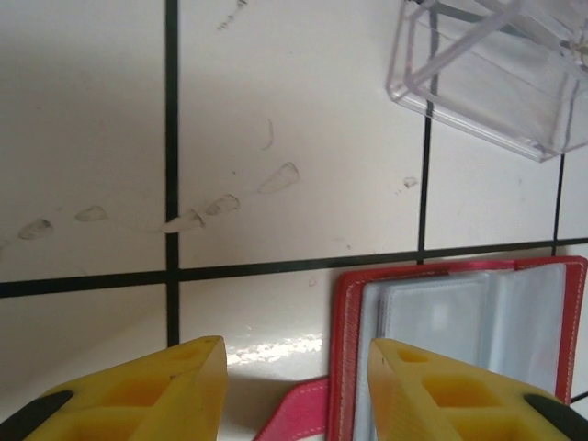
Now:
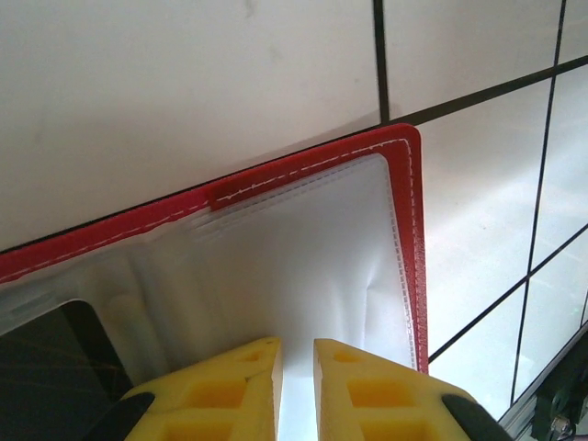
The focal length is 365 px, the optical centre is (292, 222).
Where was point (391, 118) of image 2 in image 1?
[557, 238]
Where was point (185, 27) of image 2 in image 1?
[501, 185]
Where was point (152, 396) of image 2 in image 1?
on the gripper
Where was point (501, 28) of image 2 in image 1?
out of view
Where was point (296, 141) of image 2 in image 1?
[522, 237]
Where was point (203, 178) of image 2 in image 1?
[491, 242]
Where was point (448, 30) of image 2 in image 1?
[586, 203]
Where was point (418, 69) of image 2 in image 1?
[571, 218]
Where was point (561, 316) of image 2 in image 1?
out of view
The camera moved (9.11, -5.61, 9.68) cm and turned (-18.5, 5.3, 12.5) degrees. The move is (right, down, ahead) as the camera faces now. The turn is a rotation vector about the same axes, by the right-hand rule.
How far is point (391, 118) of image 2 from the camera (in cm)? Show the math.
Match in image 1: (557, 238)
Lens distortion: small
With the camera's turn undone = (557, 238) rotated by (18.5, -5.3, -12.5) degrees = (508, 65)
Disparity in x = 508 - 391 = 117 px
Pixels from centre = 508 - 292 = 216 px
Depth = (focal length * move right - pixels from centre * move ahead) / disparity = (365 * 9.11 - 216 * 9.68) / 117 = (3325.15 - 2090.88) / 117 = 1234.27 / 117 = 10.5 cm
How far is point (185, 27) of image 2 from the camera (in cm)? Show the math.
Match in image 1: (501, 185)
Lens distortion: small
With the camera's turn undone = (501, 185) rotated by (18.5, -5.3, -12.5) degrees = (451, 18)
Disparity in x = 451 - 185 = 266 px
Pixels from centre = 451 - 292 = 159 px
Depth = (focal length * move right - pixels from centre * move ahead) / disparity = (365 * 9.11 - 159 * 9.68) / 266 = (3325.15 - 1539.12) / 266 = 1786.03 / 266 = 6.7 cm
